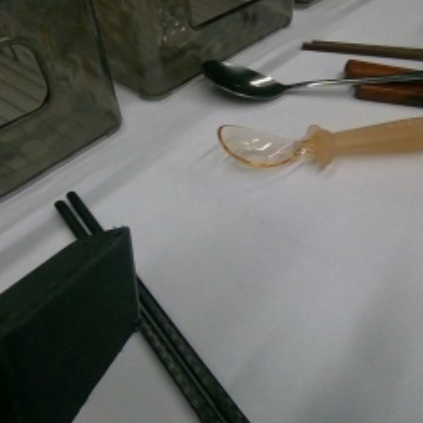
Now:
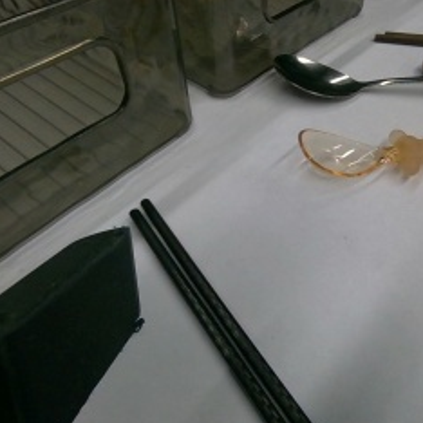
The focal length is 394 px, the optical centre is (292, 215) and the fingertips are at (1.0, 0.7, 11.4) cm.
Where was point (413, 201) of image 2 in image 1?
[328, 189]
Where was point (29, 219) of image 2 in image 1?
out of view
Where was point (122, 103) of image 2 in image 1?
[44, 101]
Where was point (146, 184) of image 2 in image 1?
[74, 178]
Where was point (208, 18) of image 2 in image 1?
[133, 24]
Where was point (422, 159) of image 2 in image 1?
[335, 151]
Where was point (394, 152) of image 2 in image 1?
[310, 145]
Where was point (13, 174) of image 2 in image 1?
out of view
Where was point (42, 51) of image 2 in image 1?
out of view
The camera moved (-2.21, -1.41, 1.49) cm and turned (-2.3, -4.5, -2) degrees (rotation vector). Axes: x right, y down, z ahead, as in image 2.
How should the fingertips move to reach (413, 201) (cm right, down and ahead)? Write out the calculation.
Same point in image 1: (328, 189)
Lens distortion: small
Without the rotation = (328, 189) rotated by (2.3, 4.5, 2) degrees = (361, 175)
Parallax in x = 361 - 413 = -52 px
Pixels from centre = 361 - 292 = 69 px
Depth = (focal length · move right - pixels from centre · move ahead) / parallax = (394 · (-2.21) - 69 · 1.49) / (-52) = (-870.74 - 102.81) / (-52) = -973.55 / (-52) = 18.7 cm
Right of the camera = (x - centre x) · depth / focal length = (413 - 292) · 18.7 / 394 = 5.7 cm
Down from the camera = (y - centre y) · depth / focal length = (201 - 215) · 18.7 / 394 = -0.7 cm
Offset = (right, down, depth) - fingertips = (5.7, -0.7, 18.7) - (1.0, 0.7, 11.4) = (4.7, -1.4, 7.3) cm
Between the fingers? no
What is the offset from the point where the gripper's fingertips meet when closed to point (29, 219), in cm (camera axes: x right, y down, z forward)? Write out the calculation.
Same point in image 1: out of view, so can't triangulate
Depth by eye ≈ 15.1 cm
Right of the camera = (x - centre x) · depth / focal length = (29 - 292) · 15.1 / 394 = -10.1 cm
Down from the camera = (y - centre y) · depth / focal length = (219 - 215) · 15.1 / 394 = 0.2 cm
Offset = (right, down, depth) - fingertips = (-10.1, 0.2, 15.1) - (1.0, 0.7, 11.4) = (-11.1, -0.5, 3.7) cm
Between the fingers? no
